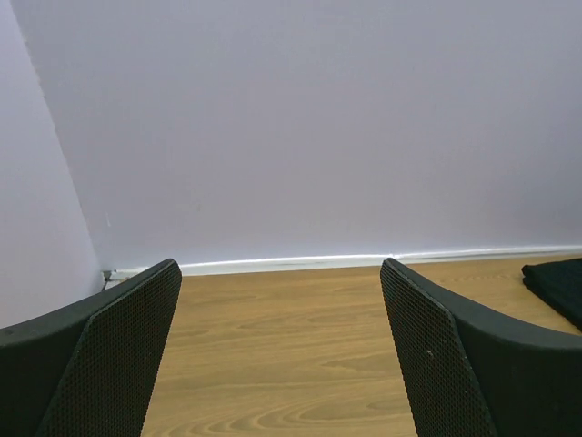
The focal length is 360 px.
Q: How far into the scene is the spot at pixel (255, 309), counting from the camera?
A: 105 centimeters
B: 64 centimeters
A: B
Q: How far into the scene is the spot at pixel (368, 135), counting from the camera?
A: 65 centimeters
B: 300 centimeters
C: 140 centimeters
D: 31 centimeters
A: A
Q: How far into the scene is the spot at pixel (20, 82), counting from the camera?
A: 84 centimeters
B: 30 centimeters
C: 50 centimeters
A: C
